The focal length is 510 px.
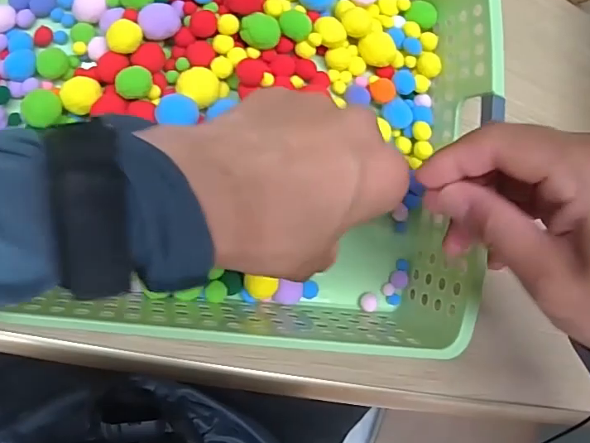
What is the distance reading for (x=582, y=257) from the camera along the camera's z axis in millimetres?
187

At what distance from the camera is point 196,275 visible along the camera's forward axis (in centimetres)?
18.2

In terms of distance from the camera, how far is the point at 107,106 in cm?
28.5

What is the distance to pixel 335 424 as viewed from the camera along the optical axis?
22.52 inches

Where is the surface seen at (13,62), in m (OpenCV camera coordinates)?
(-0.171, -0.111, 0.280)

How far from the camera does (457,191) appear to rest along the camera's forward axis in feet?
0.754

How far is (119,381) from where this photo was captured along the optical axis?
0.426 meters

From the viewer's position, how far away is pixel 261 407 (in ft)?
1.681

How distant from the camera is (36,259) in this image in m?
0.149

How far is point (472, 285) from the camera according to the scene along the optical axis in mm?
299
